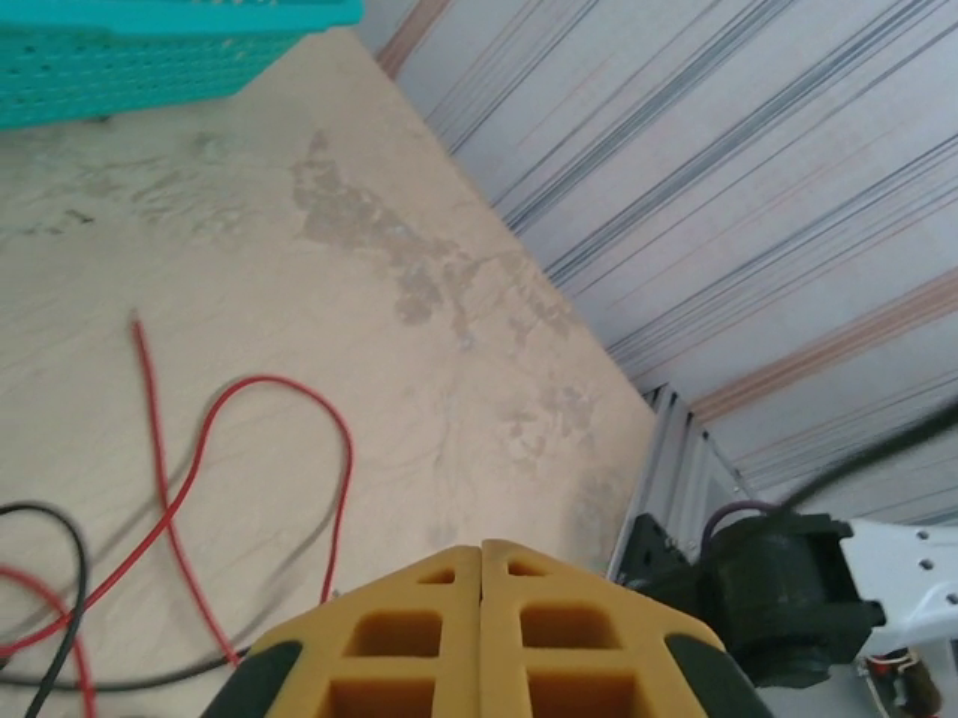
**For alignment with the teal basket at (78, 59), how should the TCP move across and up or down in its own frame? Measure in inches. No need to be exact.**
Left: 7 in and up: 3 in

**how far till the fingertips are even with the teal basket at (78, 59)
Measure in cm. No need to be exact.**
Approximately 21 cm

